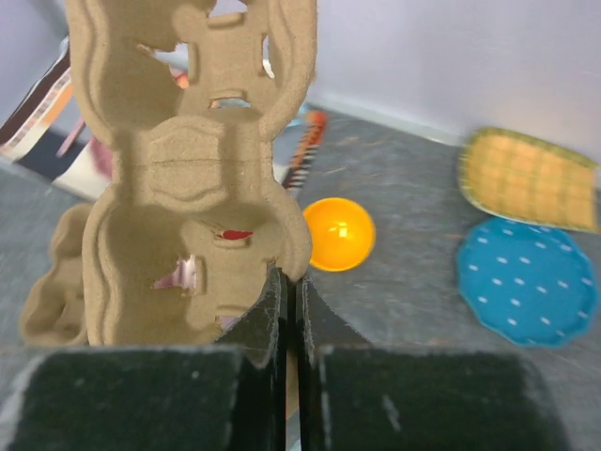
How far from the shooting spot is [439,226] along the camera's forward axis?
1.931 feet

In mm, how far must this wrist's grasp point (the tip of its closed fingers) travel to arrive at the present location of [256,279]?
35

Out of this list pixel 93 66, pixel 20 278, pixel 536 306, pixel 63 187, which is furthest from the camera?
pixel 63 187

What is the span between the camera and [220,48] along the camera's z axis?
0.174 meters

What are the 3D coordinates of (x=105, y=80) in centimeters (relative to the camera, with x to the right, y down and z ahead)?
(-8.0, -6.0, 15.0)

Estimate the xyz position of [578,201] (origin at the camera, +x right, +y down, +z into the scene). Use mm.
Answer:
(438, -39, 568)

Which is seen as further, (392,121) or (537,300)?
(392,121)

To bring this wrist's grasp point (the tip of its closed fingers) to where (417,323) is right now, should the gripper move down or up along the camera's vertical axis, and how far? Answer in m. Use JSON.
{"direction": "down", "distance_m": 0.122}

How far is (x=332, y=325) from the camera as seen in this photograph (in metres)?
0.089

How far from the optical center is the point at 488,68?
20.39 inches

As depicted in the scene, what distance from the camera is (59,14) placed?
761 mm

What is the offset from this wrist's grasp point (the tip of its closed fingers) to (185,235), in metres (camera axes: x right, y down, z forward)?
(-0.055, -0.016, 0.036)

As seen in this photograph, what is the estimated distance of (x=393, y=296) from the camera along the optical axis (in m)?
0.552

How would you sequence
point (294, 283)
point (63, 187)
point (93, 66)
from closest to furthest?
point (294, 283) → point (93, 66) → point (63, 187)

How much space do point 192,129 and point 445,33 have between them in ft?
1.605

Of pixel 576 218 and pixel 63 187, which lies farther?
pixel 63 187

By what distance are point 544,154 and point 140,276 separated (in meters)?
0.663

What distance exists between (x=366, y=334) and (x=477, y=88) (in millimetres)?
407

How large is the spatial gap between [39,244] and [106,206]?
575 mm

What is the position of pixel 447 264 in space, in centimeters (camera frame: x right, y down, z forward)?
(23.0, 5.9, 56.6)

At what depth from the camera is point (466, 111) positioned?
60.4 centimetres

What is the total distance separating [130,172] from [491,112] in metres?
0.599

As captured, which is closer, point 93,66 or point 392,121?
point 93,66

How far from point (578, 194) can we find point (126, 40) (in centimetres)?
66.4

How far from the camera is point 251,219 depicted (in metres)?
0.159

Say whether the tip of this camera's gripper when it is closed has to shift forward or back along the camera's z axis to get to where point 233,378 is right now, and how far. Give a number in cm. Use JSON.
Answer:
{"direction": "back", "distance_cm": 11.6}

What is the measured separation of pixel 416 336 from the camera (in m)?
0.531
